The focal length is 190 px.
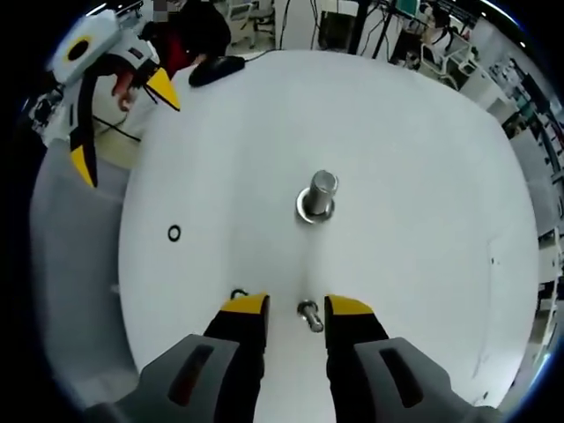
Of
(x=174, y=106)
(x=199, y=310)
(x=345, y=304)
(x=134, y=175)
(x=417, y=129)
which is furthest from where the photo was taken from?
(x=417, y=129)

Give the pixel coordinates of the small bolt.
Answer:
(308, 314)

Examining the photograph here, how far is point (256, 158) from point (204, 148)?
7.5 centimetres

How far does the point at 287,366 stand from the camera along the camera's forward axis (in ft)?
0.48

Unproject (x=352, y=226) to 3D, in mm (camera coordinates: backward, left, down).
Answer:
(-187, -66, 12)

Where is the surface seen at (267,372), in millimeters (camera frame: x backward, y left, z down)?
(-143, 22, 163)

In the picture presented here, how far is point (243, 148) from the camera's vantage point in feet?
0.70

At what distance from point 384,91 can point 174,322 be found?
0.48 m

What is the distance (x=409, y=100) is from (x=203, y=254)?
1.386 ft

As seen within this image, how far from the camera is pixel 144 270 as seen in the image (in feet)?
0.56

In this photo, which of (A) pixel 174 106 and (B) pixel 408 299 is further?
(B) pixel 408 299

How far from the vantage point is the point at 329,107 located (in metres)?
0.23

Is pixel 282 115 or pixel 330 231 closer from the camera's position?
pixel 330 231

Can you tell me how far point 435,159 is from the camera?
21.7 centimetres

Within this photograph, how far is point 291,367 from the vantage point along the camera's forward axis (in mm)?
145

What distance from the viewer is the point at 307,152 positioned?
8.31 inches

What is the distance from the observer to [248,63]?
0.27 meters
